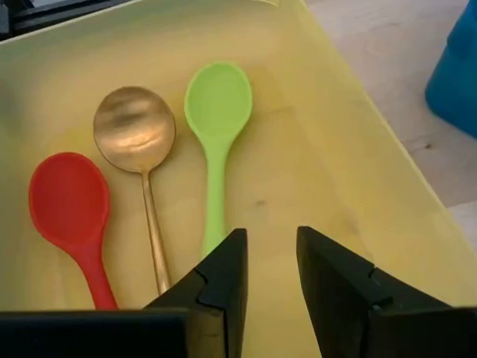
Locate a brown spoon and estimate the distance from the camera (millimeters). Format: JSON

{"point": [134, 125], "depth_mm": 192}

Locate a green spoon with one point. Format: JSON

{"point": [216, 109]}

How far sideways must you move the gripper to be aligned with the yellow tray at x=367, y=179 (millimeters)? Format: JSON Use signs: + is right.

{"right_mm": 64}

